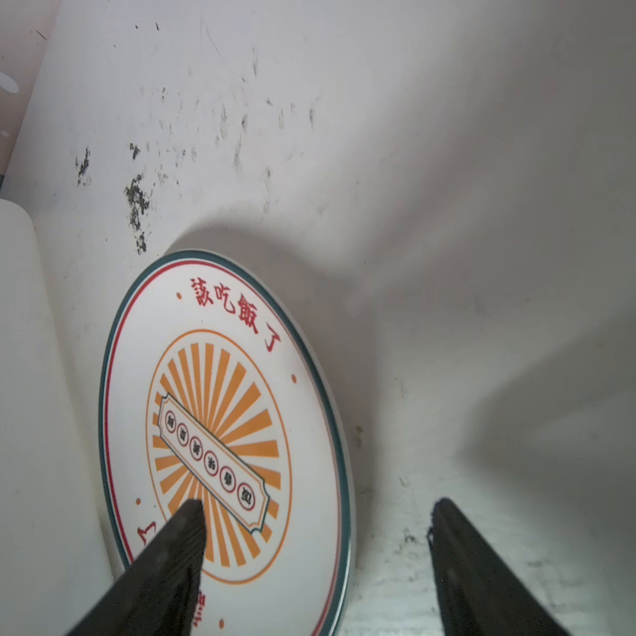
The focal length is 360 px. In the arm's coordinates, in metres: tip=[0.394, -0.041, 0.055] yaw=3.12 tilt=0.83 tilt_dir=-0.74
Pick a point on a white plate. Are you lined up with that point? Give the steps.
White plate: pixel (219, 414)
Spot straight below the gripper: (384, 471)
Offset right in the image ≈ -0.082 m
Offset up in the image ≈ 0.009 m
Image right, in the arm's axes = (cos(yaw), sin(yaw)) = (cos(3.12), sin(3.12)) = (-1.000, 0.022)
Image up, in the arm's axes = (-sin(yaw), cos(yaw)) = (-0.022, -1.000)
Move = offset right × image right + offset up × image up = -0.082 × (-1.000, 0.022) + 0.009 × (-0.022, -1.000) = (0.082, -0.011) m
Target = tip + move = (0.394, -0.041) + (0.082, -0.011) = (0.476, -0.052) m
Length of the move = √(0.082² + (-0.011)²) = 0.083 m
Lined up (within 0.02 m)? 0.083 ≥ 0.02, so no
